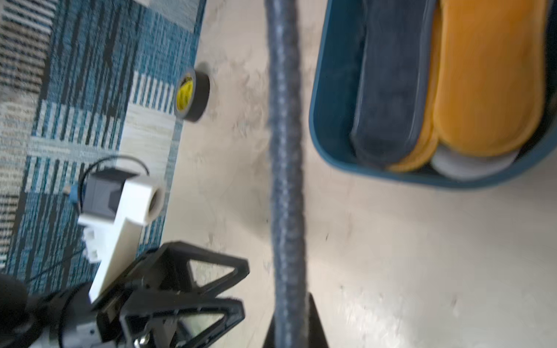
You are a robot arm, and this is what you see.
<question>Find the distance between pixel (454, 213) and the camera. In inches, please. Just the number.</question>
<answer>7.5</answer>
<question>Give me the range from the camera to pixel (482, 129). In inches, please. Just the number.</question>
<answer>6.3</answer>
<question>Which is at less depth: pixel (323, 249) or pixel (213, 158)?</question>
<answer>pixel (323, 249)</answer>
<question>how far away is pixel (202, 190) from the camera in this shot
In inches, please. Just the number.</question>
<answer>19.5</answer>
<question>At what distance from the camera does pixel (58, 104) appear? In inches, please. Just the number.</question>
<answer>20.7</answer>
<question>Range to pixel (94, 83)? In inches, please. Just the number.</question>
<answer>21.9</answer>
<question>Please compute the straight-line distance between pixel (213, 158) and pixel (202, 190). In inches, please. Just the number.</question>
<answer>2.5</answer>
